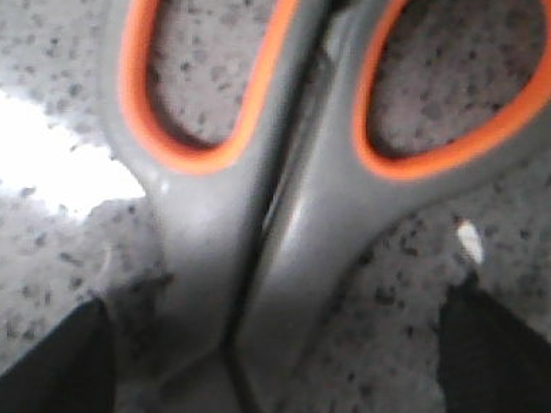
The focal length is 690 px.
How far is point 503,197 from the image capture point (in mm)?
128

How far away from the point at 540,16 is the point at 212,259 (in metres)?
0.070

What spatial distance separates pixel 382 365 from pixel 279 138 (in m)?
0.049

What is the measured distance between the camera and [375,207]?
0.116 meters

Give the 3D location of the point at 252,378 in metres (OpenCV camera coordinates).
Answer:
(-0.004, 0.030, 0.124)

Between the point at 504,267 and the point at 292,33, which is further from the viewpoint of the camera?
the point at 504,267

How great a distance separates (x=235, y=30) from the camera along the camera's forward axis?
12.0cm

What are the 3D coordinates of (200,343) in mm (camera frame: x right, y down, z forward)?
(-13, 24, 122)

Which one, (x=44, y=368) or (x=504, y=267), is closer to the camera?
(x=44, y=368)

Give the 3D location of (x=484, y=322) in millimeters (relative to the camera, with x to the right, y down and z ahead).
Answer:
(30, 16, 101)

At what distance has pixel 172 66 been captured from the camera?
0.121 metres

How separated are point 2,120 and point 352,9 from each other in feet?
0.209

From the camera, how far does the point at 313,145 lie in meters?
0.115

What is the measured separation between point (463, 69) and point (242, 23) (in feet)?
0.130

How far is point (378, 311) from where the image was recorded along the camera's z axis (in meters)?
0.131

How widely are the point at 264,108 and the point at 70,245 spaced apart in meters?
0.044

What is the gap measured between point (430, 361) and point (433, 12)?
6.4 cm

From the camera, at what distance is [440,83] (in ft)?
0.400

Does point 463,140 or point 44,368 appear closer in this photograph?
point 44,368

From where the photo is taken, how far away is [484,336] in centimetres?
9.7

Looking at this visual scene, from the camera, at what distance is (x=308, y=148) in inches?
4.56
